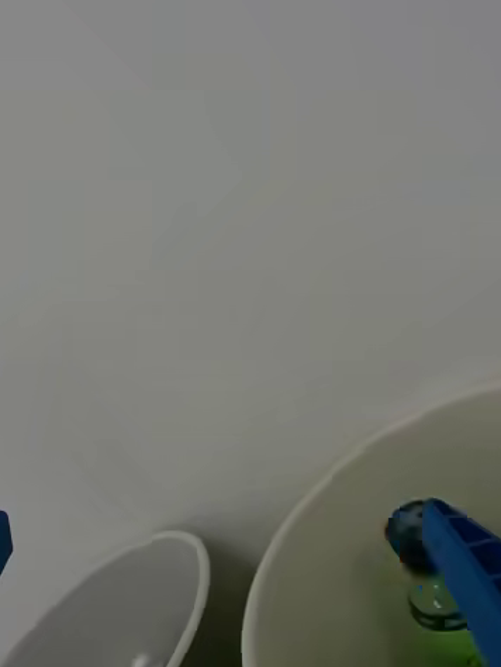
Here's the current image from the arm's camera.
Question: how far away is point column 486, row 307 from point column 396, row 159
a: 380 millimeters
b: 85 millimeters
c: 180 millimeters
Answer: b

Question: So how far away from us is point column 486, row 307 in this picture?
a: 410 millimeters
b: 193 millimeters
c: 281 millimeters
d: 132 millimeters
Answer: c

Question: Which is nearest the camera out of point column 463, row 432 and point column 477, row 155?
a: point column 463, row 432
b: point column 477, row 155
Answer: b

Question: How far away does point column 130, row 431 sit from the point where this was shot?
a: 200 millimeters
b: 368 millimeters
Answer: b

